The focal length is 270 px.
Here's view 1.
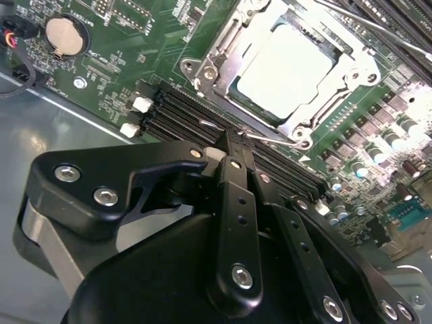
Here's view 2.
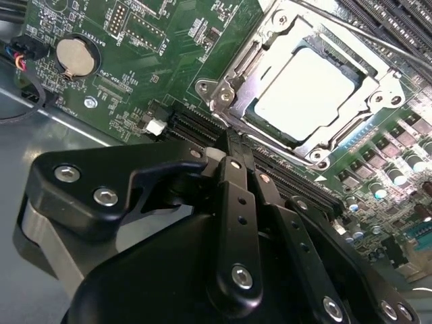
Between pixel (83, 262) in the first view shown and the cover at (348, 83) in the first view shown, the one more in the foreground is pixel (83, 262) in the first view shown.
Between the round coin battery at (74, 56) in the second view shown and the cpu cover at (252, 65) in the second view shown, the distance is 9 centimetres.
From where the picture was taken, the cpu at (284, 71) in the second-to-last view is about 15 centimetres away.
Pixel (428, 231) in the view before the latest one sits 20 centimetres from the camera.
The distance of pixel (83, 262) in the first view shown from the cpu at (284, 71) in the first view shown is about 13 centimetres.
